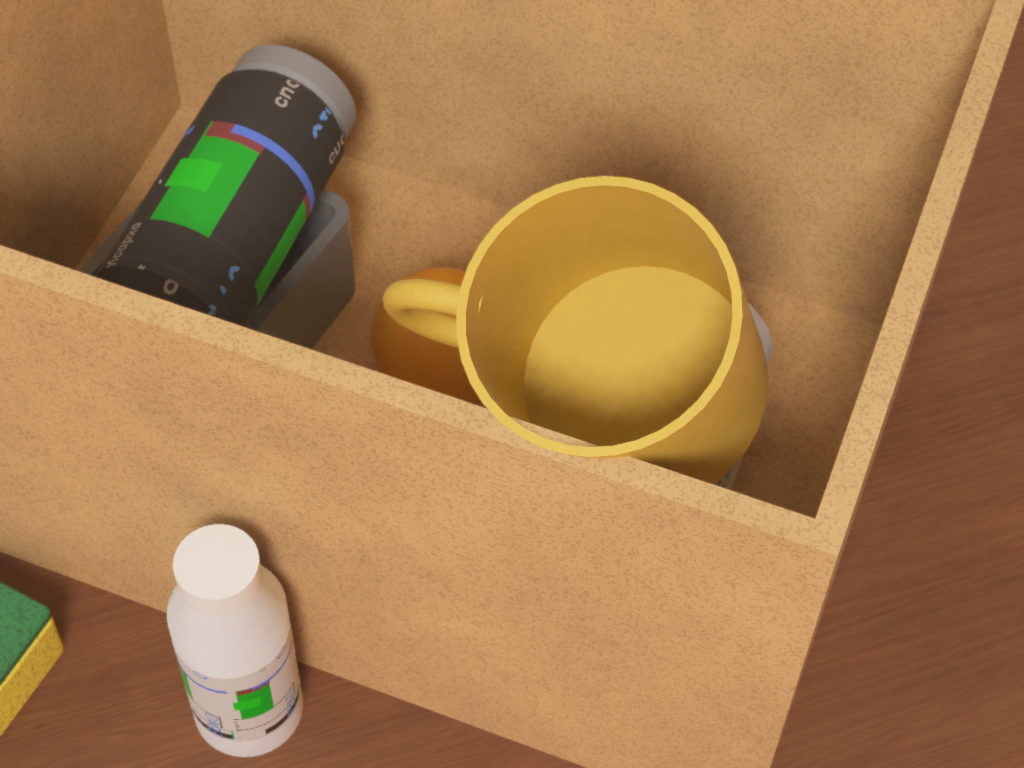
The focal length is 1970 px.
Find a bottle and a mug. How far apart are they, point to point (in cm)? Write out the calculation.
Bottle: pixel (234, 643), depth ≈ 70.7 cm
Mug: pixel (605, 327), depth ≈ 70.6 cm
Offset across the image ≈ 17.4 cm
Depth offset = 70.7 - 70.6 = 0.1 cm
Total distance = sqrt(offset across the image^2 + depth offset^2) = sqrt(17.4^2 + 0.1^2) = 17.4 cm
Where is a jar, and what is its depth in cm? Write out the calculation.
Position in the image: (237, 186)
Opposite edges: (175, 150), (303, 224)
Size in the image = sqrt((303 - 175)^2 + (224 - 150)^2) = 148 px
Actual size ≈ 6.0 cm
Distance from the camera = focal length * actual size / size in the image = 1970 * 6.0 / 148 = 79.9 cm
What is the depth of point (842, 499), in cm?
59.7
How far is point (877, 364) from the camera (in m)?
0.625
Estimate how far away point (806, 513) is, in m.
0.845
